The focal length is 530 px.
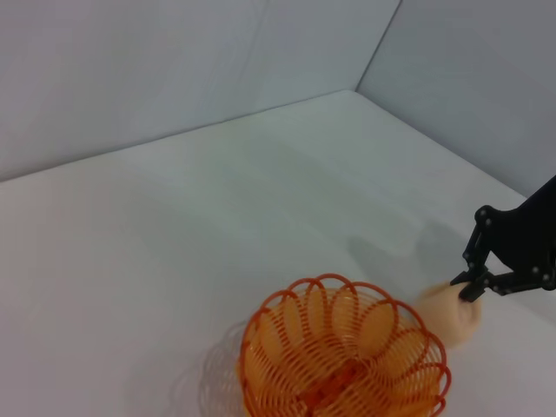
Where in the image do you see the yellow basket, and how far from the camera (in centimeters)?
[343, 360], 40.1 centimeters

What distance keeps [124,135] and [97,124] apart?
0.145 ft

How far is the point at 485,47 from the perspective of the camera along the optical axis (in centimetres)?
81.5

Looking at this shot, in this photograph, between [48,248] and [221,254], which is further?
[221,254]

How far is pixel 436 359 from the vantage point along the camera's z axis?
0.406 metres

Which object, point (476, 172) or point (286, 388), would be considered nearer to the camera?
point (286, 388)

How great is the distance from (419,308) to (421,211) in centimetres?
22.1

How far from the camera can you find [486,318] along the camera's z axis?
54.8 centimetres

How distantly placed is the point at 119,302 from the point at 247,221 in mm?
170

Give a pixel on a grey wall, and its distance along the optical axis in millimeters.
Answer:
(175, 70), 517 millimeters

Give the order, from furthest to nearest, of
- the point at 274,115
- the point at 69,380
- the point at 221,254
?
the point at 274,115 > the point at 221,254 > the point at 69,380

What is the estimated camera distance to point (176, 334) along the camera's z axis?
38.2cm

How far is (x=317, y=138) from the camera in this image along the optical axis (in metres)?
0.735

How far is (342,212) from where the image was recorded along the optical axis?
60.4 centimetres

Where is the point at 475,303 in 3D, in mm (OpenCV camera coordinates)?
(181, 83, 475)

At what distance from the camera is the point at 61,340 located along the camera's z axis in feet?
1.127

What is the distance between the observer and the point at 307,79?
0.770 meters

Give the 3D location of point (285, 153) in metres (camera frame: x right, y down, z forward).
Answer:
(0.017, -0.072, 0.664)

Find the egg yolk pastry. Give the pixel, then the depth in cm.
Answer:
(451,315), 46.1 cm

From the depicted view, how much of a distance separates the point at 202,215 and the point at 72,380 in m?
0.208
